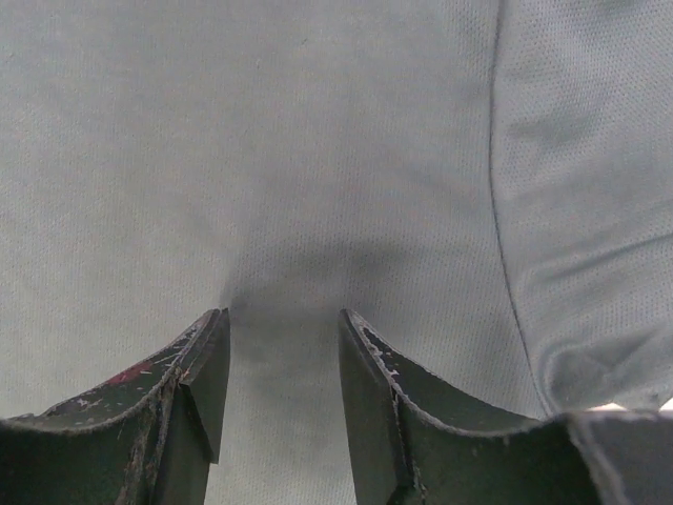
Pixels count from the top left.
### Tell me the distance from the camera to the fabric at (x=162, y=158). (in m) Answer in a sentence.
The fabric at (x=162, y=158) lies at roughly 0.142 meters from the camera.

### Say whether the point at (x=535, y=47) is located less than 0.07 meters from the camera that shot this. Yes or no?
no

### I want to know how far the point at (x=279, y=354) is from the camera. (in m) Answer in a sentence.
The distance from the camera to the point at (x=279, y=354) comes out to 0.150 meters.

